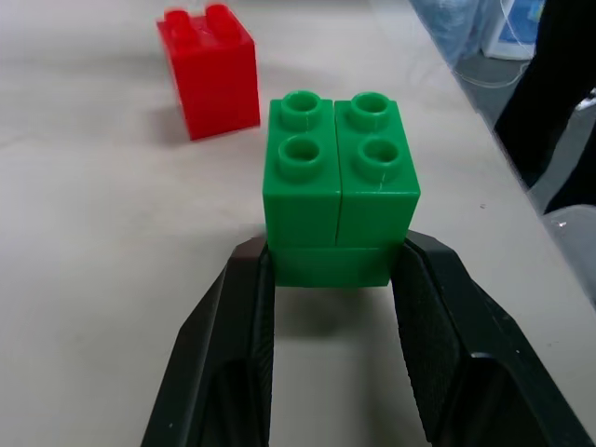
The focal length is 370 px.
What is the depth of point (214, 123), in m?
0.158
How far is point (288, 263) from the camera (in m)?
0.096
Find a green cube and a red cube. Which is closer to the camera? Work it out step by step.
Green cube: at (301, 183), depth ≈ 7.9 cm
Red cube: at (209, 47), depth ≈ 13.7 cm
Compare the depths: 7.9 < 13.7
Closer: green cube
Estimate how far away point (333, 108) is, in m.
0.094
